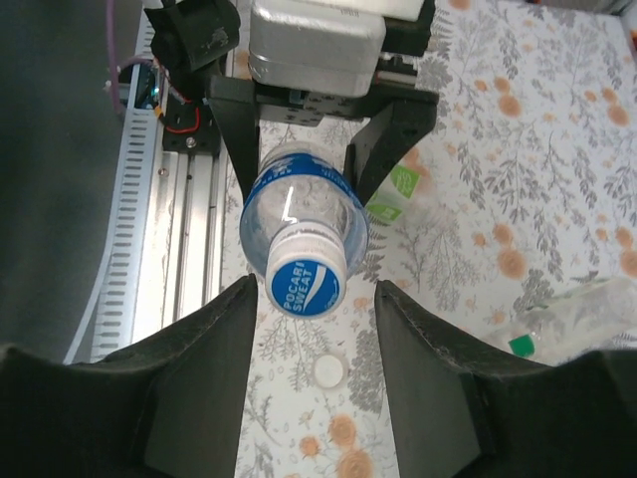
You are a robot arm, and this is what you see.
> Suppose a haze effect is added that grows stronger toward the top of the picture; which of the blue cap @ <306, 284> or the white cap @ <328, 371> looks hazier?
the blue cap
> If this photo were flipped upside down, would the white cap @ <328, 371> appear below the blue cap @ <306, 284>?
no
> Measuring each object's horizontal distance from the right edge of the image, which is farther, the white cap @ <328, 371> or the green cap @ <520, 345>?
the white cap
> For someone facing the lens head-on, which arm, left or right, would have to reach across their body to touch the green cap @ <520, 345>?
right
